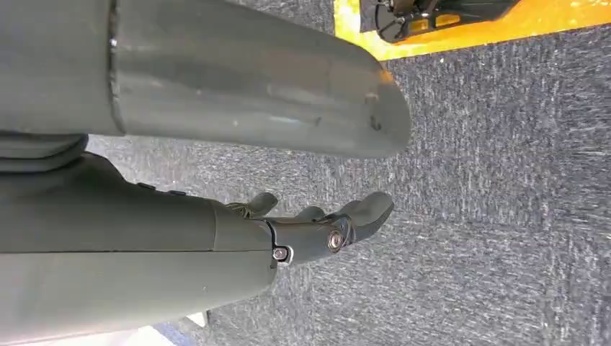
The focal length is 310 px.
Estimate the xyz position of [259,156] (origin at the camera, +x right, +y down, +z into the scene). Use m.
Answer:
(-0.140, -0.056, 0.946)

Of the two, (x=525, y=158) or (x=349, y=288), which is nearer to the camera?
(x=525, y=158)

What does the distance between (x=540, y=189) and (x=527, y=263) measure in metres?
0.144

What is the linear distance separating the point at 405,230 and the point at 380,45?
41.0cm

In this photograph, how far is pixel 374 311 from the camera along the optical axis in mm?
804

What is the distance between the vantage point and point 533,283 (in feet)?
1.873

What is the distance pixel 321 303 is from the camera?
0.912 m

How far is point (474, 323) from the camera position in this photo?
2.137 feet

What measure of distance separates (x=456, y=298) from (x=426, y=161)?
0.989 feet

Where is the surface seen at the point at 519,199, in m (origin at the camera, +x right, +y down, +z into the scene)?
(0.384, 0.044, 0.557)

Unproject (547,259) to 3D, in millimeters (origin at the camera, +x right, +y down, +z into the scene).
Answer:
(430, 151, 549)

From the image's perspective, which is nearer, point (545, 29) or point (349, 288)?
point (545, 29)

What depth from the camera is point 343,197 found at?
0.796 metres

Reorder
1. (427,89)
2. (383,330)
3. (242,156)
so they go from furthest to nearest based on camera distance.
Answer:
(242,156)
(383,330)
(427,89)

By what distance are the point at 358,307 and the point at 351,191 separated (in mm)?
322

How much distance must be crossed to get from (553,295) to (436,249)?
8.19 inches

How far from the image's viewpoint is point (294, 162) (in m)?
0.872

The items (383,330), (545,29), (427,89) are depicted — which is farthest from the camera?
(383,330)

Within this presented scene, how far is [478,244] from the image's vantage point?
616 mm

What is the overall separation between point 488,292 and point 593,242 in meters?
0.199

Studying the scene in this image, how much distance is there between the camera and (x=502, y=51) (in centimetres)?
53.2

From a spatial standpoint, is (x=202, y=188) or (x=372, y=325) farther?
(x=202, y=188)

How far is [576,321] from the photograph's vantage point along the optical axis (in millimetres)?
545
